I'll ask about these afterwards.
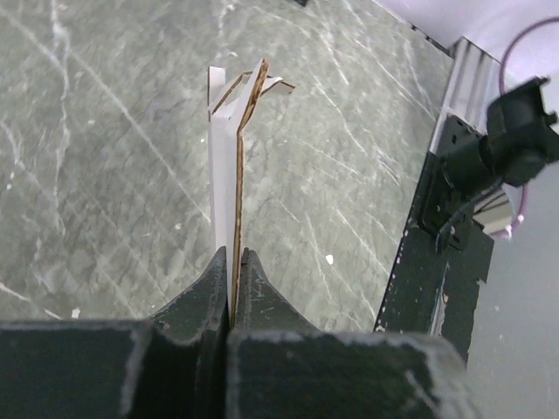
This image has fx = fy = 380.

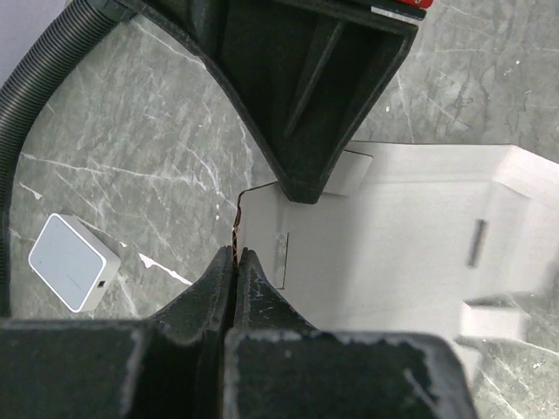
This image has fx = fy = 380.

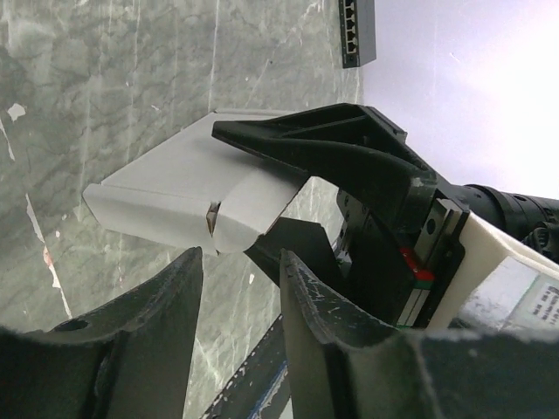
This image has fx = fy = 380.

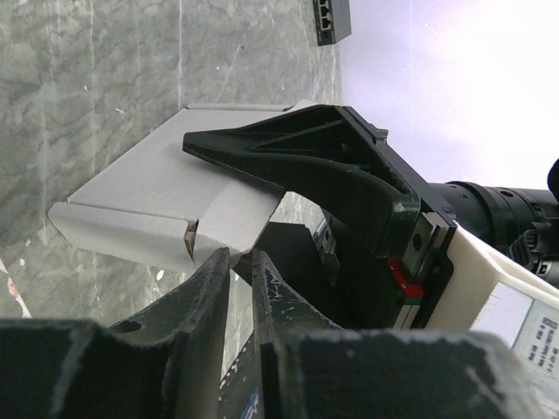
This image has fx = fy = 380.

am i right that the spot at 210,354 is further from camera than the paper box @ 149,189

Nope

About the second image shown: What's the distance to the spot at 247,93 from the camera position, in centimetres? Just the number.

12.6

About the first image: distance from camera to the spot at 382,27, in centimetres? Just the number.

58.0

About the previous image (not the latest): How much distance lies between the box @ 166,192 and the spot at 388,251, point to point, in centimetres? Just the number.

10.7

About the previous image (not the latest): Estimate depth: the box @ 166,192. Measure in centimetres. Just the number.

18.2

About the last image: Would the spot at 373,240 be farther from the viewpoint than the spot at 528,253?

Nope

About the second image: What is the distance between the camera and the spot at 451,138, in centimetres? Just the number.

30.0

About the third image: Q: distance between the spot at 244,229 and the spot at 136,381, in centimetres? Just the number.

10.3

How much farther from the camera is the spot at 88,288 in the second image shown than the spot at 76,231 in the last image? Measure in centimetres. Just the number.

19.9

